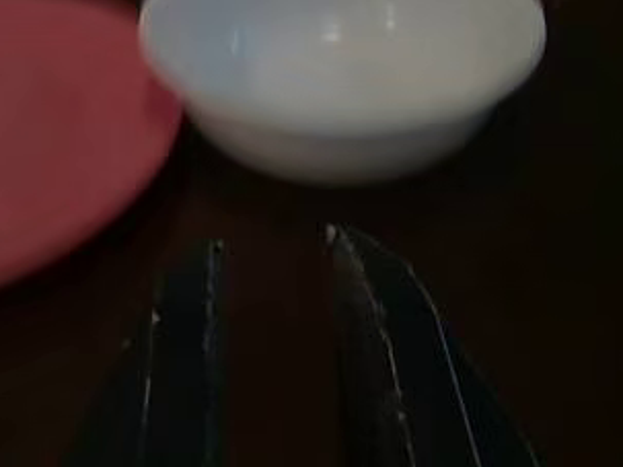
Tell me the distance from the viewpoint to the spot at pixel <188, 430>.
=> 72 millimeters.
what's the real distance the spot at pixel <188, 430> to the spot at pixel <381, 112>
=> 283 millimeters.
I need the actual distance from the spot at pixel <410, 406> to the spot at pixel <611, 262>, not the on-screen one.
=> 233 millimeters.
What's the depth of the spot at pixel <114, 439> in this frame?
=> 72 millimeters.
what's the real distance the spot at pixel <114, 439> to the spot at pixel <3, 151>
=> 278 millimeters.
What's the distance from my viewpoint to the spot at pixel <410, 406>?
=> 76 millimeters.
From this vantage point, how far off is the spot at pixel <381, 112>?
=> 344 millimeters.
